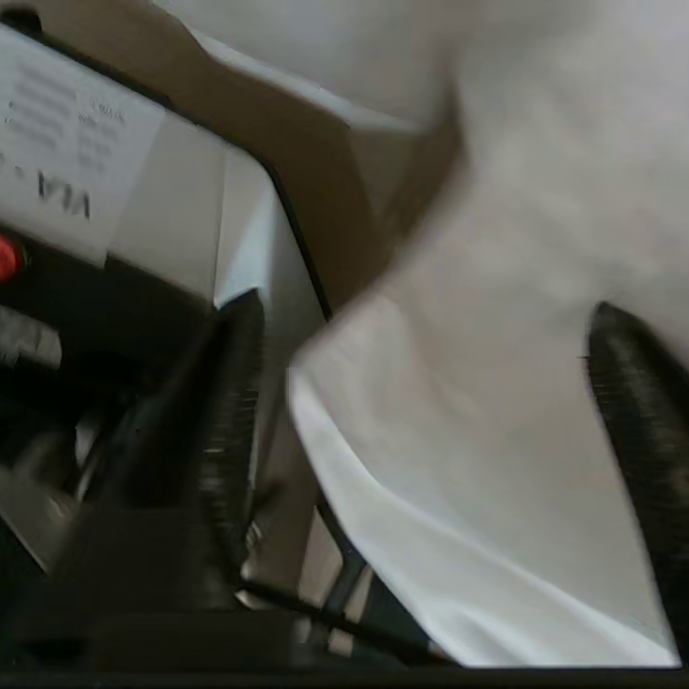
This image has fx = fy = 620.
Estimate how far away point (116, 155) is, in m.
0.362
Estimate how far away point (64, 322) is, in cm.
38.5
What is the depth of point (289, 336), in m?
0.410
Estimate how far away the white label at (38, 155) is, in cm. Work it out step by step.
True size ≈ 10.1 cm
Endpoints: (9, 223), (78, 65)
Size in the image = √((78 − 9)² + (223 − 65)²) = 172 px
Depth = focal length × true size ÷ size in the image = 620 × 10.1 ÷ 172 = 36.4 cm
